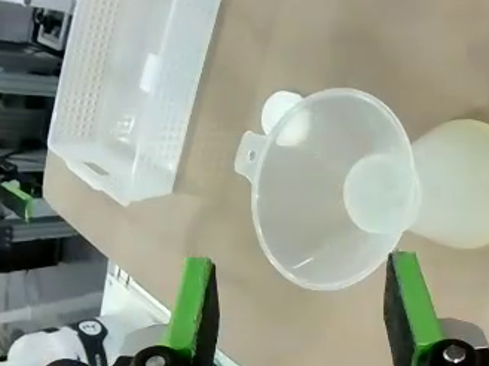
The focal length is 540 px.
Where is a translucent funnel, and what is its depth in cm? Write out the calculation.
Location: (333, 197)
Edges: (291, 106), (373, 269)
Apparent span = √((373 − 291)² + (269 − 106)²) = 182 px
Real span ≈ 9.5 cm
Depth = focal length × real span / apparent span = 540 × 9.5 / 182 = 28.2 cm
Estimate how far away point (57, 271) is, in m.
2.53
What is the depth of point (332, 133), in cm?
29.2
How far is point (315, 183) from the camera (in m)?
0.31
